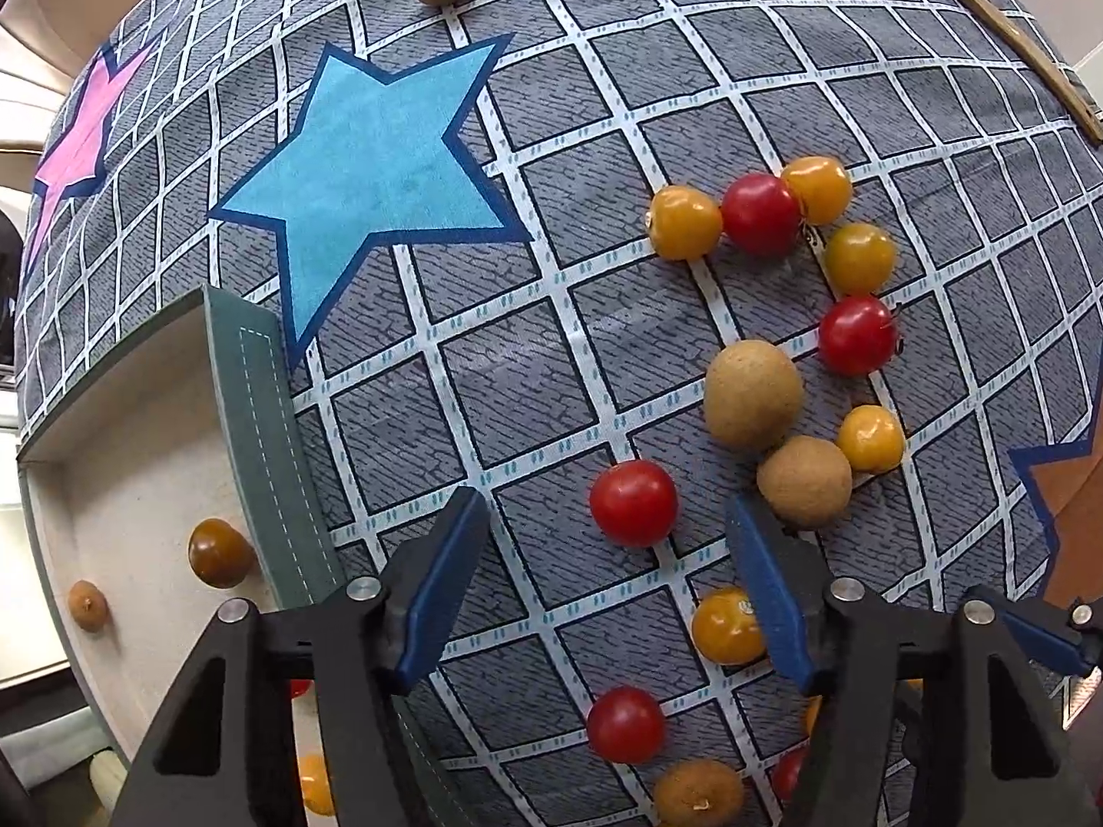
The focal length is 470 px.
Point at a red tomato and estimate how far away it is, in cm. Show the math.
Position in the image: (632, 497)
Edge pixels: (596, 521), (673, 486)
Size in pixels = sqrt((673 - 596)^2 + (521 - 486)^2) = 85 px
Actual size: about 2.0 cm
Depth = focal length * actual size / size in pixels = 470 * 2.0 / 85 = 11.1 cm
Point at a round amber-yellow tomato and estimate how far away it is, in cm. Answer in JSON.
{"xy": [871, 435], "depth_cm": 10.7}
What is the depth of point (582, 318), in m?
0.126
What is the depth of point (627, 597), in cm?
11.7
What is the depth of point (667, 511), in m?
0.109
